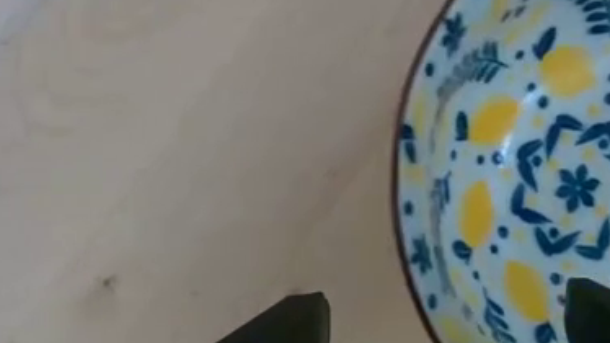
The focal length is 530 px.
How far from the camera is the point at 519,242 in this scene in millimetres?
139

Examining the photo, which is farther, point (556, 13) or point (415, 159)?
point (556, 13)

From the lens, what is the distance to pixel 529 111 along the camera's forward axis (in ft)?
0.46

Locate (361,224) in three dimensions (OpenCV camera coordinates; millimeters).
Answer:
(17, 16, 155)

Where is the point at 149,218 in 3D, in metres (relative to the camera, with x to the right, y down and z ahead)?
(-0.043, 0.013, 0.156)

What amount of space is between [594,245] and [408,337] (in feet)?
0.20

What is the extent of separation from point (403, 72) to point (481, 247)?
2.19 inches

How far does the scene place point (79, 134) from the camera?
15.6 centimetres

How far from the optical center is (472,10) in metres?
0.10

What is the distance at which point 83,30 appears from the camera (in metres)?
0.16

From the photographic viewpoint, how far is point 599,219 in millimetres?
140

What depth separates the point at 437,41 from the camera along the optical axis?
99 mm

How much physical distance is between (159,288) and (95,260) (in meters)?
0.02

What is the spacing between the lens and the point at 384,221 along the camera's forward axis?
15.5cm

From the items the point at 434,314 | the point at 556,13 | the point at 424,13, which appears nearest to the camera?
the point at 434,314

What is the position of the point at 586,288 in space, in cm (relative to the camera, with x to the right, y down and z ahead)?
(5.3, 2.2, 9.1)

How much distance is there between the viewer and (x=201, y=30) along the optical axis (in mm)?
155

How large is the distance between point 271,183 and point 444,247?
2.09 inches

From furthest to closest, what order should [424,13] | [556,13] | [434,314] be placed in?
[424,13], [556,13], [434,314]

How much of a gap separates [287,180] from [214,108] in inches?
1.12

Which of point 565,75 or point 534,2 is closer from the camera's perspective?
point 534,2

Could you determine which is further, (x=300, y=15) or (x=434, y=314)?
(x=300, y=15)
